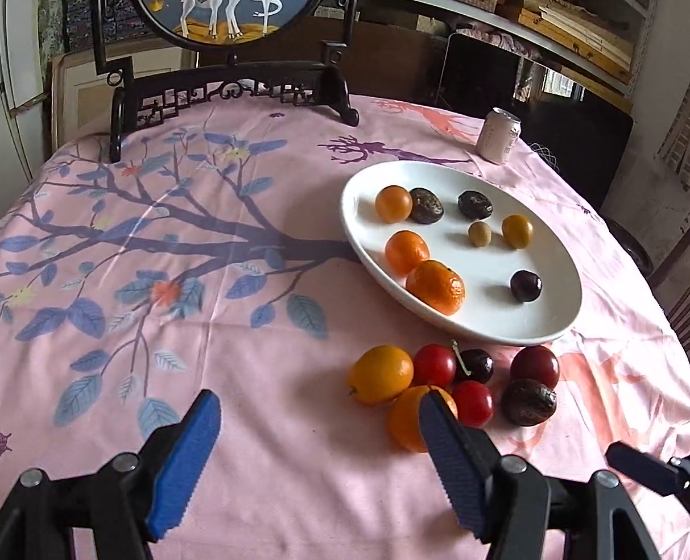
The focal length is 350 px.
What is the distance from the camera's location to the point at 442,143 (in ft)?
1.816

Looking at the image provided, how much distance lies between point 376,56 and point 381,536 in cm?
128.7

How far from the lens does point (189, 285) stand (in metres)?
0.253

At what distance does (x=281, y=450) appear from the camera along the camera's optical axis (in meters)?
0.181

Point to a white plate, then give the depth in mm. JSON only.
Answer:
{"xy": [539, 323], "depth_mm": 278}

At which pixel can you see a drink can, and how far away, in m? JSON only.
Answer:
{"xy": [499, 133], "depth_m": 0.513}

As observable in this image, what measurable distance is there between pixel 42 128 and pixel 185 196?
1343 millimetres

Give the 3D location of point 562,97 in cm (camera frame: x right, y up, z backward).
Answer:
(156.5, 131.6, -188.7)

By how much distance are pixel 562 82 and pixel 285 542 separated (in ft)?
9.672

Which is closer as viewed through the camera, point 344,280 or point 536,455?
point 536,455

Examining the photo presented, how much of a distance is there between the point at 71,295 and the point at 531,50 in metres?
1.697

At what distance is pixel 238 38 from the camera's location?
416mm

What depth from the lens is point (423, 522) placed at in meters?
0.162

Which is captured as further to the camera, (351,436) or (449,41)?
(449,41)

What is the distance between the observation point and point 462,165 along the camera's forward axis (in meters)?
0.496

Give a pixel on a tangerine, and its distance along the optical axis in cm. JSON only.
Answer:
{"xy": [405, 423], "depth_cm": 18.3}

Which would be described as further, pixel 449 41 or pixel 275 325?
pixel 449 41

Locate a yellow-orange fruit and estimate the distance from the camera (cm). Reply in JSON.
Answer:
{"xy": [380, 373], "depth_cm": 19.9}

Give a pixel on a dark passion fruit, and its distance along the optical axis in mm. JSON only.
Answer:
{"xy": [528, 401], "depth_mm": 197}

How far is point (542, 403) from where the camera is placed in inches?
7.60

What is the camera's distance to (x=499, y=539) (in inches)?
1.93

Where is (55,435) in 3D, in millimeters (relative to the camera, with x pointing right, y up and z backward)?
(-180, -95, -145)
